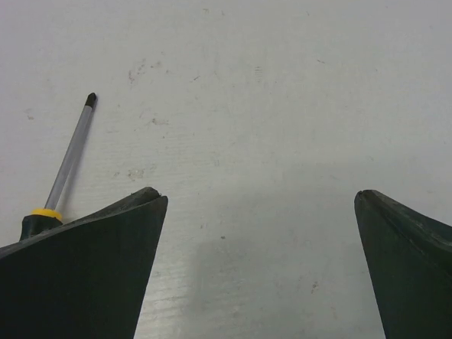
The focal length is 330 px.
remaining stroke from the jaw tips to the screwdriver: 0.5 in.
the screwdriver left or right of hand: Left.
